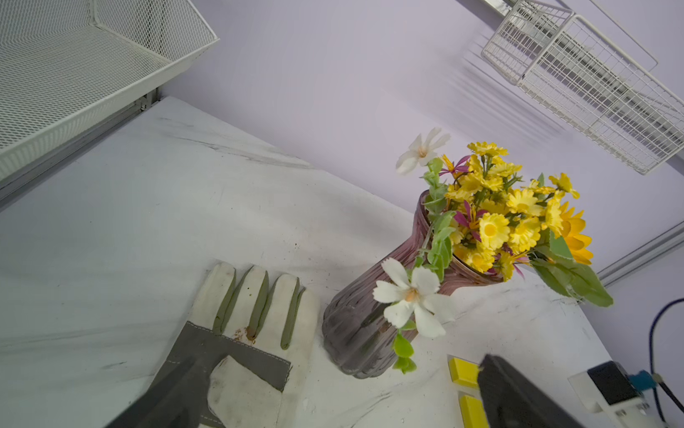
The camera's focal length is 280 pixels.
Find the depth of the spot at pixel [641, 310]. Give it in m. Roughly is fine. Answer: 0.70 meters
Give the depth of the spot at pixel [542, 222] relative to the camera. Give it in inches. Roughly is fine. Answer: 7 inches
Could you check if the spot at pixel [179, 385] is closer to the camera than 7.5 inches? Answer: Yes
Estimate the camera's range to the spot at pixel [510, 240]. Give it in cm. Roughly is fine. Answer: 18 centimeters
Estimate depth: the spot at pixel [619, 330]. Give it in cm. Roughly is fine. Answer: 71 centimeters
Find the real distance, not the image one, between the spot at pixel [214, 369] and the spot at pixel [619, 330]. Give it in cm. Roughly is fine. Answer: 96 centimeters
